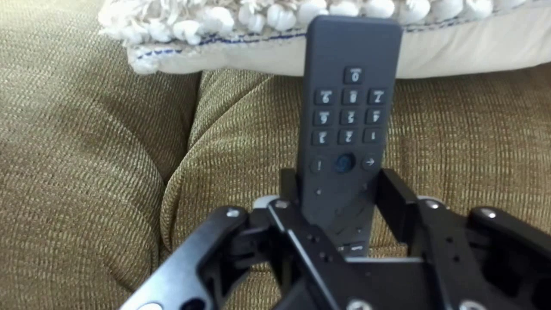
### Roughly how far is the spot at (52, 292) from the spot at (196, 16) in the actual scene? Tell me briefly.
Close to 0.240 m.

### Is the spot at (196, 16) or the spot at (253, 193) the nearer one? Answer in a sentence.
The closer one is the spot at (196, 16).

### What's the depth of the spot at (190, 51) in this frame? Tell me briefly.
0.195 m, roughly.

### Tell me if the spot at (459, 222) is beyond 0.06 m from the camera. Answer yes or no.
Yes.

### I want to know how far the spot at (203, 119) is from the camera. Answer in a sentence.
Its depth is about 0.336 m.

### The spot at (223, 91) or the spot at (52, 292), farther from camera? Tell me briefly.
The spot at (223, 91), I'd say.

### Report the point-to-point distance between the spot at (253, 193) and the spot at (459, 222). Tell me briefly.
~0.171 m

